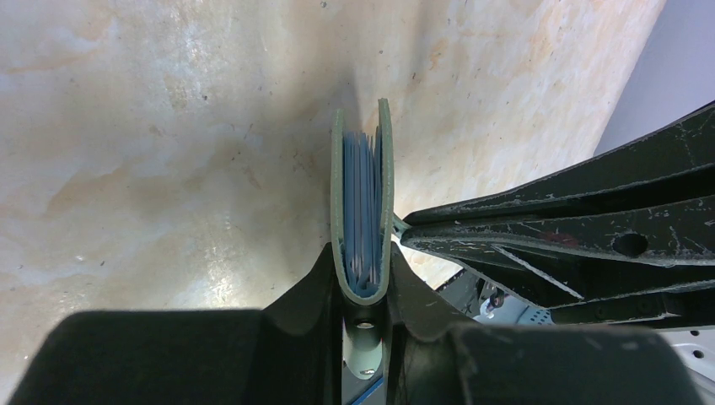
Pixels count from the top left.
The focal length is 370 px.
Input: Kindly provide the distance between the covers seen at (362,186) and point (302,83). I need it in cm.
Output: It comes to 4.8 cm.
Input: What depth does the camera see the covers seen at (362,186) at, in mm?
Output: Roughly 112 mm from the viewpoint.
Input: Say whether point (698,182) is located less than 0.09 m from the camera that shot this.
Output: No
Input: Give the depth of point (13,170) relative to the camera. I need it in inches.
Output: The camera is 3.3 in from point (13,170).
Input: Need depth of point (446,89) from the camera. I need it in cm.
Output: Estimated at 20.1 cm.
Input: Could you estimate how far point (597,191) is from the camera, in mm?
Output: It's roughly 127 mm from the lens.
